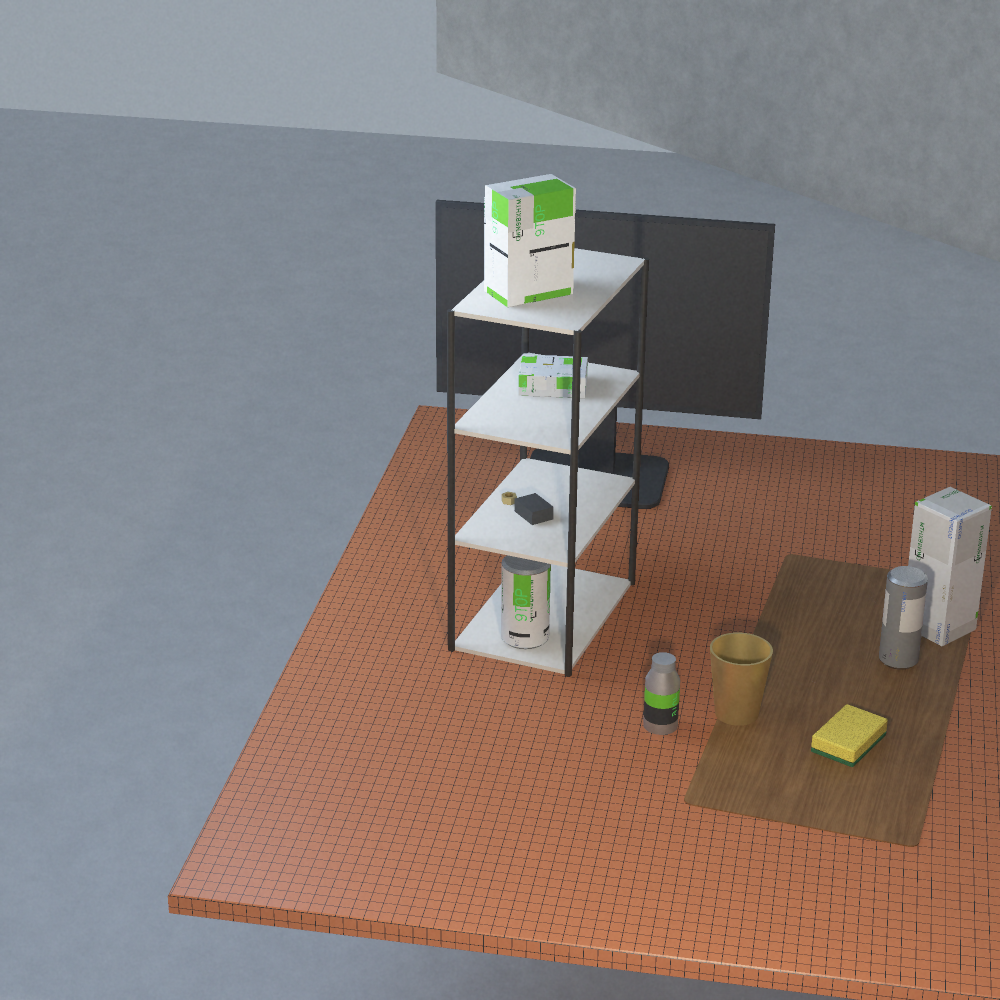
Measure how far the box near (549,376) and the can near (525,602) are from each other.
0.30 m
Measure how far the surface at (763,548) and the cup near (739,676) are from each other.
0.50 m
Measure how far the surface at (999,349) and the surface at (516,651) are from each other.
3.27 m
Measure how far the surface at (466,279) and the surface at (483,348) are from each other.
0.11 m
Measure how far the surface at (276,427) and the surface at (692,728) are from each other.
2.77 m
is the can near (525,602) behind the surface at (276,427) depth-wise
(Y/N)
N
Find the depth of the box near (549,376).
2.87 m
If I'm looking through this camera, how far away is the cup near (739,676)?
2.74 m
